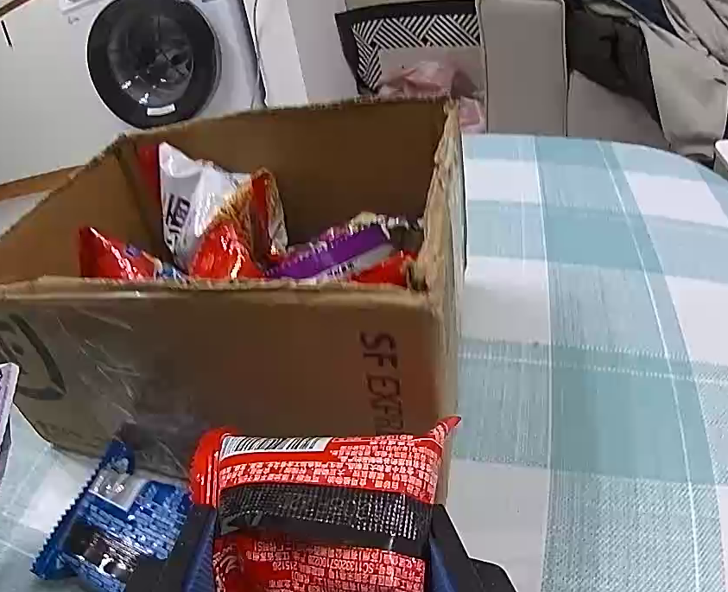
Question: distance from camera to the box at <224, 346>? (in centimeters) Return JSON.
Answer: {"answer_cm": 15.8}

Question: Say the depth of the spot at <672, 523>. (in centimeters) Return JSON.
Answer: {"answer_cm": 18.8}

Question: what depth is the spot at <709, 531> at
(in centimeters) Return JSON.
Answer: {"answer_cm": 18.1}

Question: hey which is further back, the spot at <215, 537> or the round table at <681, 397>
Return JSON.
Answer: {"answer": "round table at <681, 397>"}

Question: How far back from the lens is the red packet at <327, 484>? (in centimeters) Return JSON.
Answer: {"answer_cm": 10.5}

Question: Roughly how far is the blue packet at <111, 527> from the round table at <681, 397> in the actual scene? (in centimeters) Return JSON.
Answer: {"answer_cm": 28.3}

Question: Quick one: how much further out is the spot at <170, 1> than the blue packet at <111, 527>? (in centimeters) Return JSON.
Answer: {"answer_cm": 135.3}

